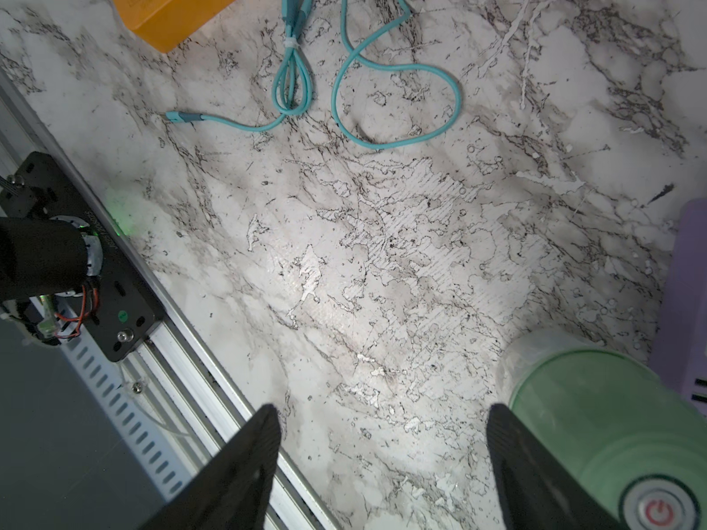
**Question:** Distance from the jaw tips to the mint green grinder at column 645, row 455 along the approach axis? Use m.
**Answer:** 0.012 m

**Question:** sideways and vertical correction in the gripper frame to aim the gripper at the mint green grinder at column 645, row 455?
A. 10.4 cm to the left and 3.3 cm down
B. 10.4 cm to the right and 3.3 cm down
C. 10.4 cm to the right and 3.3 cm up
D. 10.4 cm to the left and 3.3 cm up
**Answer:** B

